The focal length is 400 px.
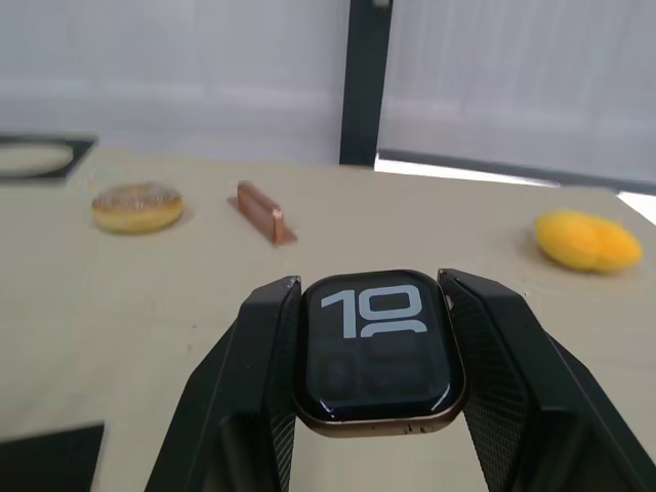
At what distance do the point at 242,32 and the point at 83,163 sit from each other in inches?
15.17

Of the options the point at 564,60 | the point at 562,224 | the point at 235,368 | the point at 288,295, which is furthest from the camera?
the point at 564,60

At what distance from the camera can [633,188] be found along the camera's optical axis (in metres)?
0.822

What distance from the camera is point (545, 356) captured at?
0.063 metres

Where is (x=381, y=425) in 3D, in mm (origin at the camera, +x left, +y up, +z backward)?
(-10, -33, -74)

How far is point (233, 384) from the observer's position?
6.2cm

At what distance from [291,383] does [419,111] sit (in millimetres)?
835

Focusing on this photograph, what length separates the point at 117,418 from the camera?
0.792ft

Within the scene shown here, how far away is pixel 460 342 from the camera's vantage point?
0.269ft

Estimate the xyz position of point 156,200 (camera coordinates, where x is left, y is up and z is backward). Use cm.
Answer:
(18.9, 4.9, -45.1)

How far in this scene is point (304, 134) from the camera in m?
0.853

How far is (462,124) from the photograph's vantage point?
32.74 inches

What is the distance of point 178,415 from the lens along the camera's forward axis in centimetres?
6.0

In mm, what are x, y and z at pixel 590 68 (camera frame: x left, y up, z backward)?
(-504, 334, -755)

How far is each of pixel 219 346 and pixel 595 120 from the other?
950 mm

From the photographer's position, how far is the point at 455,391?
2.90 inches

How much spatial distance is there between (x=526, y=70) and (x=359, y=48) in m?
0.329

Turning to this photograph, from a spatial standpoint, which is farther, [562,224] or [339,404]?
[562,224]

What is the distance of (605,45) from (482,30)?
0.226 m

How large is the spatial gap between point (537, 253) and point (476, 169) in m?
0.454

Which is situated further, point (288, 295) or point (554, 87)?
point (554, 87)

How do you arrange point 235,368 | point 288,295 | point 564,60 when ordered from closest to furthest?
point 235,368
point 288,295
point 564,60

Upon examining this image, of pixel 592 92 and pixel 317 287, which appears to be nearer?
pixel 317 287
